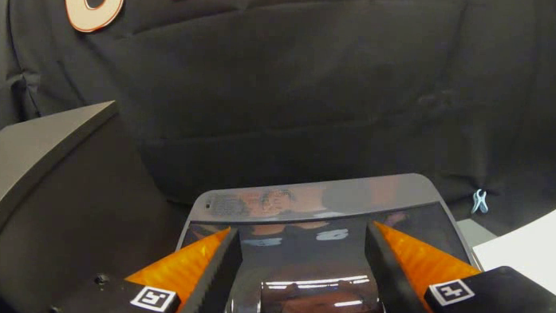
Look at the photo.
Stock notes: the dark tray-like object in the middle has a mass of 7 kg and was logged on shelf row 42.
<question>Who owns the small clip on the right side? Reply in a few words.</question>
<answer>Can't tell from the photo.</answer>
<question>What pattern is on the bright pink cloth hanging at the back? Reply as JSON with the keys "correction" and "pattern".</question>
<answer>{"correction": "The cloth at the back is black, not pink.", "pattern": "none, just plain with some creases"}</answer>
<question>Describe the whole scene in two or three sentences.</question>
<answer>A gripper with orange and black fingers, each carrying a black and white square marker, reaches in from the bottom of the view. In front of it is a dark, shiny, tray-like object with a grey rim, set against a creased black cloth. A dark box-like shape stands on the left, and a small light blue clip and something white are on the right.</answer>
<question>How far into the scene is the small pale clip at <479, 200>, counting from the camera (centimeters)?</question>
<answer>Around 97.3 cm</answer>
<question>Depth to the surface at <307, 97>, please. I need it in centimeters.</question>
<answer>Around 68.4 cm</answer>
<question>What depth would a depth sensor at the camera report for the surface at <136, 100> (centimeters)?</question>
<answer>Around 70.7 cm</answer>
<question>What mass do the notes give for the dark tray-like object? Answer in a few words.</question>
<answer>7 kg</answer>
